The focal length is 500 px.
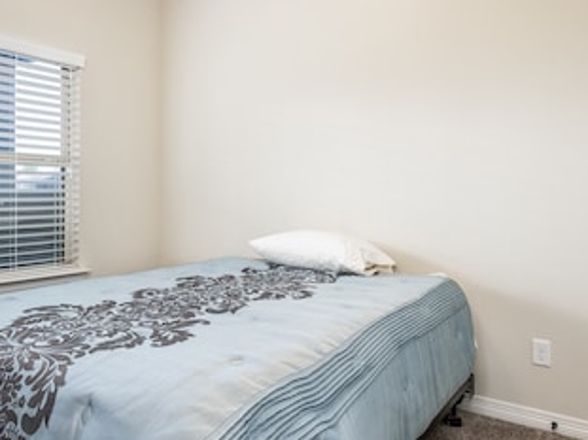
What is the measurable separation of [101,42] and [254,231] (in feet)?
5.30

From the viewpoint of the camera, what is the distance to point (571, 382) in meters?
2.32

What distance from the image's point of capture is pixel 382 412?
148 cm

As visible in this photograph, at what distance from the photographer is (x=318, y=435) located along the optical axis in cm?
114

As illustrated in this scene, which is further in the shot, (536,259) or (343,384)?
(536,259)

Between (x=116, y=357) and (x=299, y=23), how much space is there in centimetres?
241

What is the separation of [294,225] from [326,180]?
35cm

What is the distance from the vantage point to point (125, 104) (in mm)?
3393

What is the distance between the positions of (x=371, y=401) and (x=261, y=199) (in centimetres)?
193

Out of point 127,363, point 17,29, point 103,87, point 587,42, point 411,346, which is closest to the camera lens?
point 127,363

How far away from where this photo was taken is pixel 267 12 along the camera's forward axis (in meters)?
3.12

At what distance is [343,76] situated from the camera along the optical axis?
2.86 m

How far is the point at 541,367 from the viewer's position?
2382mm

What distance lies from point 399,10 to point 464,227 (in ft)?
3.89

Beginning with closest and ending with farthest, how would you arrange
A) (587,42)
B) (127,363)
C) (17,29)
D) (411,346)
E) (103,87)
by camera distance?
(127,363), (411,346), (587,42), (17,29), (103,87)

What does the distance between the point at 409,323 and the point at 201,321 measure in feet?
2.41

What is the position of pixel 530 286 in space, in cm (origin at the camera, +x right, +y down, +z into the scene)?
(106, 30, 240)

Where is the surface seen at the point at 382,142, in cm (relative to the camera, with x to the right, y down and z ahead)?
(46, -42, 274)

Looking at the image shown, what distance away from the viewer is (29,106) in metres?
2.85

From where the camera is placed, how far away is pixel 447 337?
2117 mm

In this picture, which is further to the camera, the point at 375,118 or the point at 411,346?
the point at 375,118

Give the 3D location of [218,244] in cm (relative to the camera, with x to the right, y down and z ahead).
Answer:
(-53, 17, 341)
